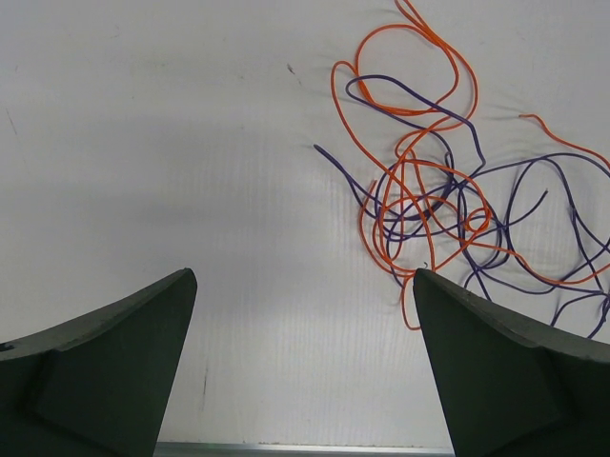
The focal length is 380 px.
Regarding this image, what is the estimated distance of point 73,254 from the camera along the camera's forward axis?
0.824ft

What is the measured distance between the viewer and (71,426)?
73 mm

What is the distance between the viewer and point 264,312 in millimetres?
266

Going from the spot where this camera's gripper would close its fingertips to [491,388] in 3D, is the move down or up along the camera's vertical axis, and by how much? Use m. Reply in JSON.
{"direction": "down", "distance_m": 0.020}

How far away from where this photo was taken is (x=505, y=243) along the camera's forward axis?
0.899ft

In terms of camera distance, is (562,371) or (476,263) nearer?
(562,371)

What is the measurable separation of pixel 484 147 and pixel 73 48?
0.28m

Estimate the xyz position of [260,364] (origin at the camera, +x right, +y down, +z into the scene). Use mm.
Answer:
(-34, 94, 270)

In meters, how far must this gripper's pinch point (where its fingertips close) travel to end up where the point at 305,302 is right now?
0.12

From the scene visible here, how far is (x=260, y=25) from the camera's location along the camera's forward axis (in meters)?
0.24

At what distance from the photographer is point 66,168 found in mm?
245

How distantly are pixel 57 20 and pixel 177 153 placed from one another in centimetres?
11.0

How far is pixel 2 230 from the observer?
9.69 inches

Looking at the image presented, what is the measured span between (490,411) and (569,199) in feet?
0.82

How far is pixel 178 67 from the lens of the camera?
243 mm

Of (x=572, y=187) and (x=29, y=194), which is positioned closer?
(x=29, y=194)

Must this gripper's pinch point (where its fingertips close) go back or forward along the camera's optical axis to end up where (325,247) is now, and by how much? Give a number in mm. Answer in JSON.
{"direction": "forward", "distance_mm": 114}

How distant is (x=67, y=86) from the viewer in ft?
0.79

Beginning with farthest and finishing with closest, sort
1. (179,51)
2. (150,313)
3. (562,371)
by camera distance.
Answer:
(179,51) > (150,313) > (562,371)

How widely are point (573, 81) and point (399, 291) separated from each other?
195 mm

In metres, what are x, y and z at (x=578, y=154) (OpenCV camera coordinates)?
(0.199, -0.058, 0.271)

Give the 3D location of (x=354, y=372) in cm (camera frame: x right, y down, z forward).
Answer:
(3.5, 10.2, 27.6)

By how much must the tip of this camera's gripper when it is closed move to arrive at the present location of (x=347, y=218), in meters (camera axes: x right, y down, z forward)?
(0.030, -0.028, 0.113)

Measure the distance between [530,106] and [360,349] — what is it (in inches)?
8.42

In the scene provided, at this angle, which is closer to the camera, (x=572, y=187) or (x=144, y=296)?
(x=144, y=296)

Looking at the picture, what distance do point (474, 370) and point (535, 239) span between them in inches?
8.71

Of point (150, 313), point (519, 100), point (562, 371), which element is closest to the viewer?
point (562, 371)
